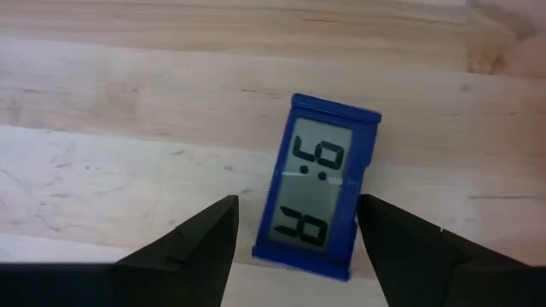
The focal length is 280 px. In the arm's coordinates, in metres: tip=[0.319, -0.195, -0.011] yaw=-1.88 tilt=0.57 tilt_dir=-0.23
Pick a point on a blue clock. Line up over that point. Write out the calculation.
Blue clock: pixel (320, 198)
Where the gripper would land: (301, 204)
Error right in the picture ≈ 0.007 m
Error up in the picture ≈ 0.001 m
Picture right, in the arm's axes = (cos(yaw), sin(yaw)) = (cos(-1.88), sin(-1.88)) = (-0.304, -0.953)
Picture up, in the arm's axes = (-sin(yaw), cos(yaw)) = (0.953, -0.304)
Move = error right · picture right + error up · picture up = 0.007 · (-0.304, -0.953) + 0.001 · (0.953, -0.304) = (-0.001, -0.007) m
Target = tip + move = (0.319, -0.195) + (-0.001, -0.007) = (0.318, -0.202) m
Length of the move = √((-0.001)² + (-0.007)²) = 0.007 m
Already lined up (within 0.02 m)? 0.007 < 0.02, so yes
